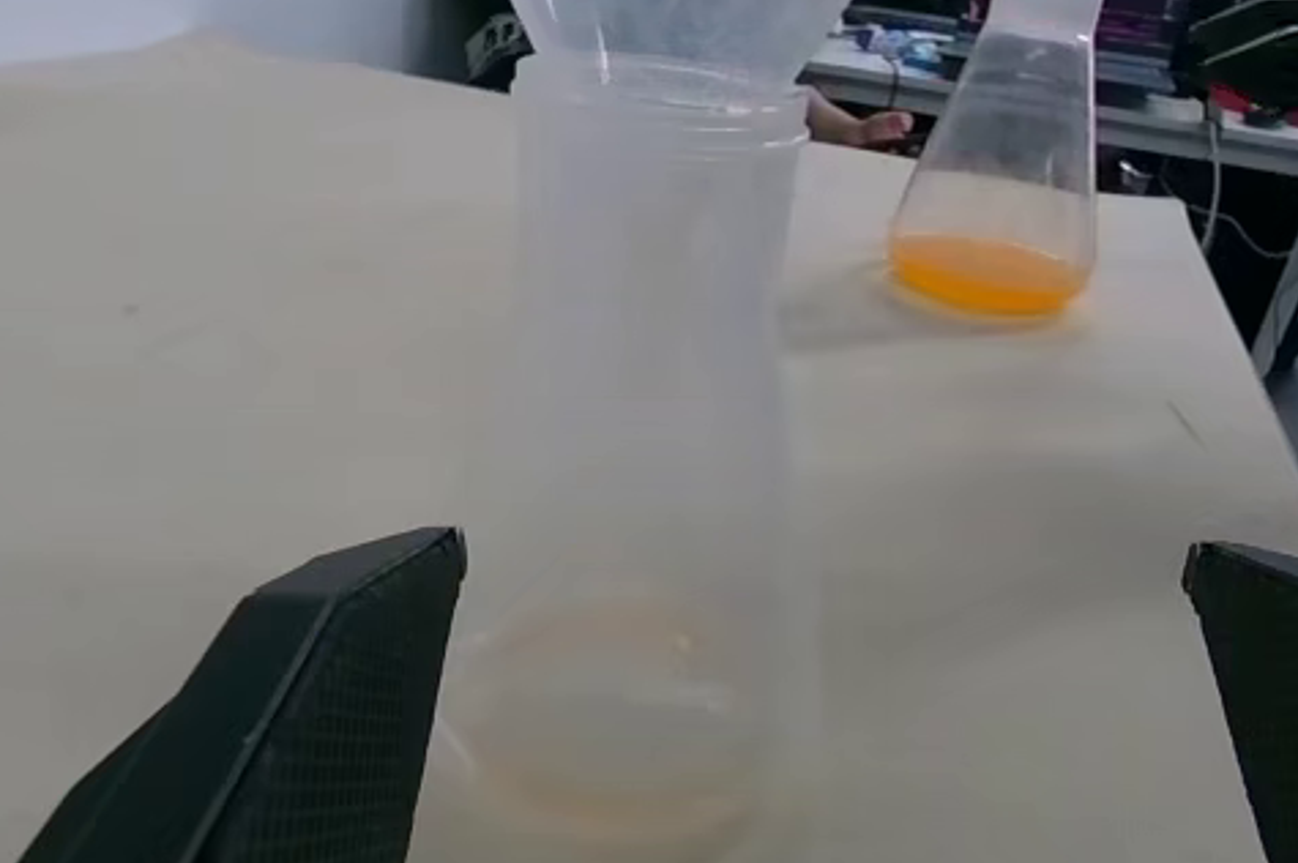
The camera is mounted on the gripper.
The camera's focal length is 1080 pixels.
Operator: If the bottle located at (998, 219) is the target, which direction of camera turn would correct the aim, right or left?
Robot: right
Operator: To centre the orange liquid, which direction would be productive to pan, right or left?
Robot: right
